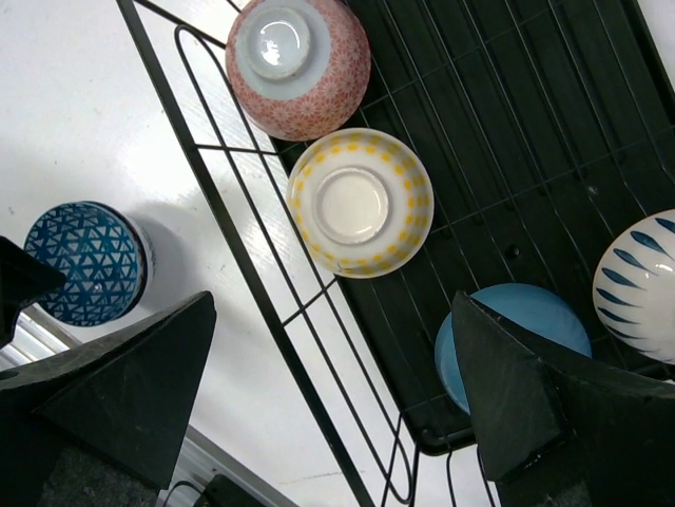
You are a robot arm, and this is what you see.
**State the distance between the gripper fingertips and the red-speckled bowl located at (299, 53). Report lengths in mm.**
Around 201 mm.

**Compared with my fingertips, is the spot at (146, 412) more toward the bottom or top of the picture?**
Bottom.

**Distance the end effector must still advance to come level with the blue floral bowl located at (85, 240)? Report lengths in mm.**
Around 173 mm.

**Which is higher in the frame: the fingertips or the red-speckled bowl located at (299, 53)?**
The red-speckled bowl located at (299, 53).

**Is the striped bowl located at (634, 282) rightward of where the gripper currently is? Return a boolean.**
True

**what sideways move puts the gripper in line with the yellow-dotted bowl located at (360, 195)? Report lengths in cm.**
Right by 1.5 cm.

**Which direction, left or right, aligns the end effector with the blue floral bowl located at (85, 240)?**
Left.

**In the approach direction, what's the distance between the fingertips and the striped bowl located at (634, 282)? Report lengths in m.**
Around 0.081 m.

